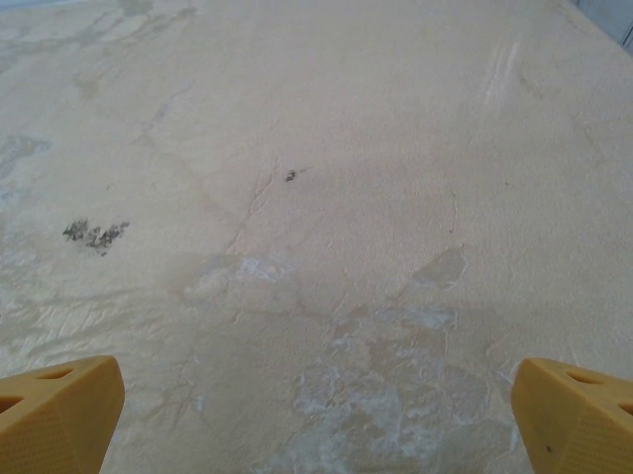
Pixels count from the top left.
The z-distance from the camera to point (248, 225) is 18.5 cm.
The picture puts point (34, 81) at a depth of 26.8 cm.
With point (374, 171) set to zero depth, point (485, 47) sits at 5.5 cm.
